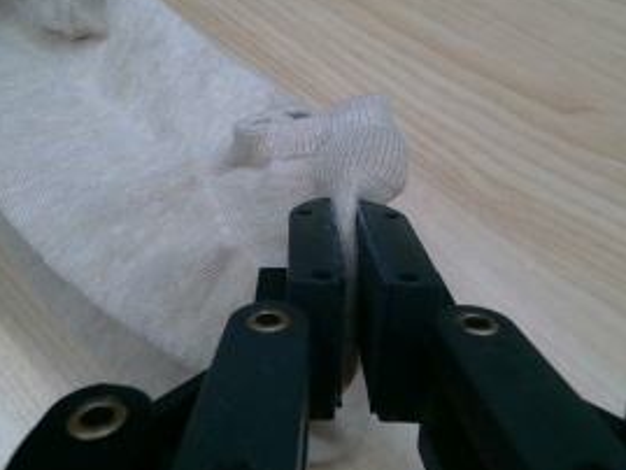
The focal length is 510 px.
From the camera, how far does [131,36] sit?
0.519 ft

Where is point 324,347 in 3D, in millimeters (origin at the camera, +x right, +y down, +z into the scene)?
(2, 16, 74)

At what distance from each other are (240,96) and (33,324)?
0.089 meters

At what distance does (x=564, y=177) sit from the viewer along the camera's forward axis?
0.615ft

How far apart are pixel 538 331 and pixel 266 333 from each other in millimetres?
114

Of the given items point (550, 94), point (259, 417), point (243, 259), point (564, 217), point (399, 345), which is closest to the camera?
point (259, 417)

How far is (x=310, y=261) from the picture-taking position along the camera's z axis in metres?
0.078

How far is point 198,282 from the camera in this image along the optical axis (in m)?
0.099

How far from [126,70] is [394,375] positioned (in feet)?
0.423

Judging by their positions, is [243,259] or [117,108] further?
[117,108]

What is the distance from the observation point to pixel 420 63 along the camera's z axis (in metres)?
0.220

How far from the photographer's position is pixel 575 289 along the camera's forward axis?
0.530 ft

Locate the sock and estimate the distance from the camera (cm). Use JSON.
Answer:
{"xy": [77, 157], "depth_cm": 12.9}

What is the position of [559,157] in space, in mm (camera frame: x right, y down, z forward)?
(94, -30, 194)

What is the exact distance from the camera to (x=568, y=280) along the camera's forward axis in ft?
0.535

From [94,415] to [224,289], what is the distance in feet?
0.136

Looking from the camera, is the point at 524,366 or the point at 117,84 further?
the point at 117,84

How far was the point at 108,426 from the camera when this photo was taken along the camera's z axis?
0.057m
